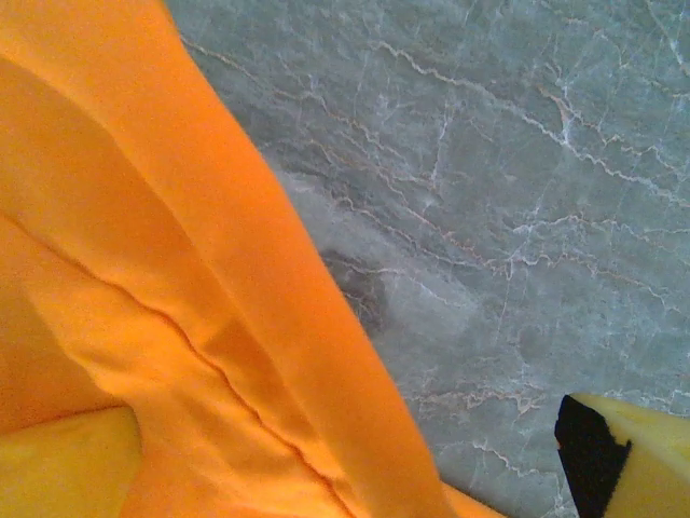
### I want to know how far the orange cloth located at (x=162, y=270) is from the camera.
9.1cm

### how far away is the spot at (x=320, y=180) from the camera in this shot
11.1cm

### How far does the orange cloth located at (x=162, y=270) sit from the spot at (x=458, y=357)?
9.4cm

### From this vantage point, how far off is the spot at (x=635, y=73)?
14.1cm

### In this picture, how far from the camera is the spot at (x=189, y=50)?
9.5cm

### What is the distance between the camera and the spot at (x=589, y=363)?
15.8cm

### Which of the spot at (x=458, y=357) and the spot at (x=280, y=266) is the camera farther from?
the spot at (x=458, y=357)

